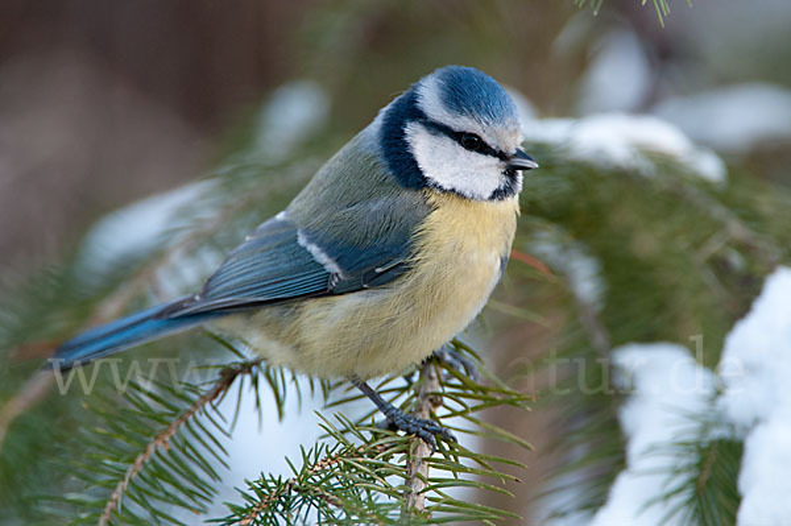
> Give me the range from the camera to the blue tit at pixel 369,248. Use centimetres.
23.4 cm, roughly.
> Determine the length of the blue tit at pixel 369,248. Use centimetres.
10.8 cm end to end.
